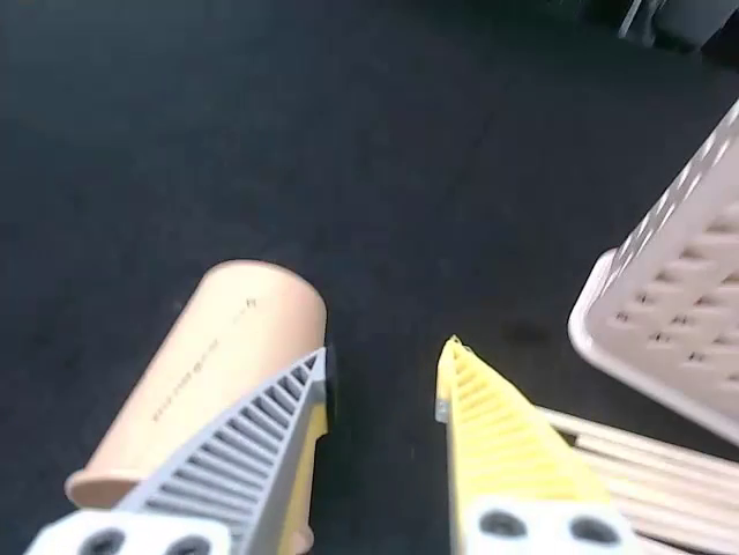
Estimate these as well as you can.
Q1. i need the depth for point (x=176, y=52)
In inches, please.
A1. 13.2 inches

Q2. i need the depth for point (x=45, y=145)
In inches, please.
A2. 11.1 inches

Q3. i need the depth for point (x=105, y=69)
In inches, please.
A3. 12.6 inches

